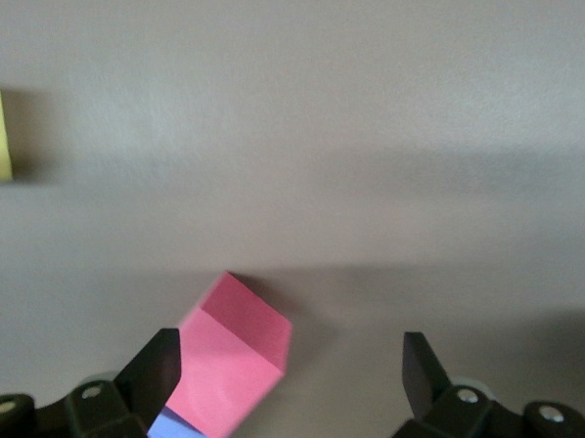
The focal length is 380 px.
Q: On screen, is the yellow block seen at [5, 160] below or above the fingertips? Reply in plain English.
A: The yellow block seen at [5, 160] appears above the fingertips in the photo.
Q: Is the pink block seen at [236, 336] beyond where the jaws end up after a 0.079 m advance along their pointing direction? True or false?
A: False.
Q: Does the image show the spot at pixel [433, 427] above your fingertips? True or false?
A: False.
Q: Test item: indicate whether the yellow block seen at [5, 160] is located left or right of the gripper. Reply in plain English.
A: Left, no doubt.
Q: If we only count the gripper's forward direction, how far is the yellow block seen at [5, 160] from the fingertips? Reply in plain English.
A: Around 0.088 m to go.
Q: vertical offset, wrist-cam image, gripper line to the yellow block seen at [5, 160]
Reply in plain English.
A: 0.086 m up in the wrist view.
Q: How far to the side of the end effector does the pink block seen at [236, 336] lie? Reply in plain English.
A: 0.033 m left, approximately.
